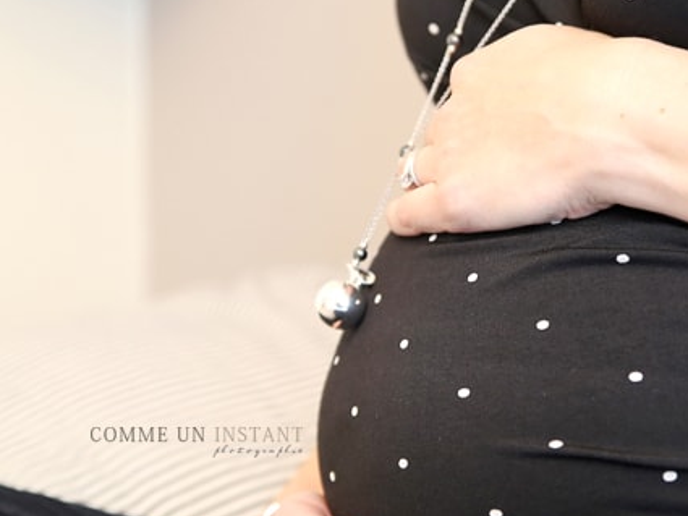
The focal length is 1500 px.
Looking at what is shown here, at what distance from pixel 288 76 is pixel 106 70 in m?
0.38

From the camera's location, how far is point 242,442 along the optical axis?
1081 mm

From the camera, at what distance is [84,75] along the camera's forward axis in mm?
2067

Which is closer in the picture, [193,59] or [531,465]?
[531,465]

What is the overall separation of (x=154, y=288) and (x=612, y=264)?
1560mm

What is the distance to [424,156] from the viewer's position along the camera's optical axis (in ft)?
2.40

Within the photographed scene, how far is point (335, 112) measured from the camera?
5.73 feet

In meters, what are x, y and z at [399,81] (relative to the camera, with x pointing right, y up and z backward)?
(0.06, 0.20, -1.65)

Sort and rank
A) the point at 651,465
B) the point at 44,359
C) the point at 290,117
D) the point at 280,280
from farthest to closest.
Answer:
the point at 290,117 → the point at 280,280 → the point at 44,359 → the point at 651,465

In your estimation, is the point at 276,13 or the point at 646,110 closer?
the point at 646,110

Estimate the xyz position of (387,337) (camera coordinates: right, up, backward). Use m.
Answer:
(0.02, -0.04, -0.69)

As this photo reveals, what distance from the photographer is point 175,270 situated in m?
2.08

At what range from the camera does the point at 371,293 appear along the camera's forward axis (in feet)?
2.44

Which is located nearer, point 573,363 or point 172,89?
point 573,363

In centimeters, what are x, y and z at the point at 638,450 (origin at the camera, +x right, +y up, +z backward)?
(12, -8, -59)

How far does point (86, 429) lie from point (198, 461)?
108 mm

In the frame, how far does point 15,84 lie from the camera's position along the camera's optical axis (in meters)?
2.01

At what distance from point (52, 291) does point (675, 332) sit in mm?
1595

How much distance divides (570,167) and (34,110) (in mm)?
1498

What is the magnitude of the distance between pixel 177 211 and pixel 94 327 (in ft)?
2.42

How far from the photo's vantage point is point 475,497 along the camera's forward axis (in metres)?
0.63

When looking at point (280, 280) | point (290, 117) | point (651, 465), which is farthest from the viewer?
point (290, 117)

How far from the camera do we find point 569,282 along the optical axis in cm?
63
